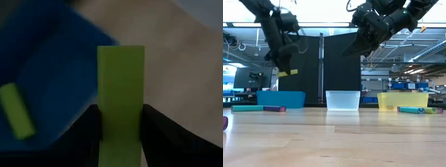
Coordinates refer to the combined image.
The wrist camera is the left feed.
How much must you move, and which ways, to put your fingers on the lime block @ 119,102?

About 2 mm left, 15 mm up and 16 mm back.

